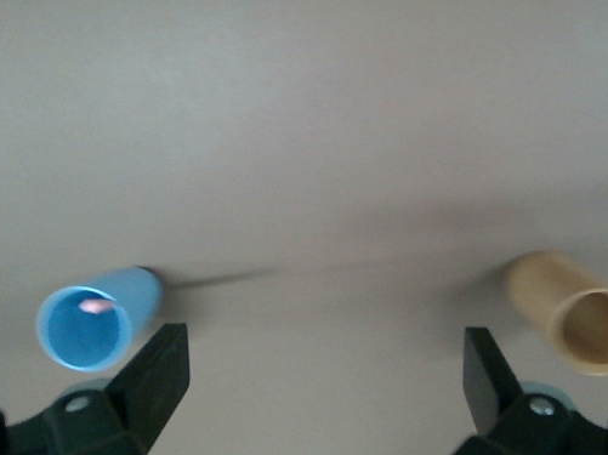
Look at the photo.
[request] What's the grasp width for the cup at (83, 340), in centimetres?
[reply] 8 centimetres
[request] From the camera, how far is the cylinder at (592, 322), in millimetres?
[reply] 442 millimetres
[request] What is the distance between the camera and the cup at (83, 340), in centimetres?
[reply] 46 centimetres
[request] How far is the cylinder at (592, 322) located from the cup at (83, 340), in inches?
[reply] 19 inches
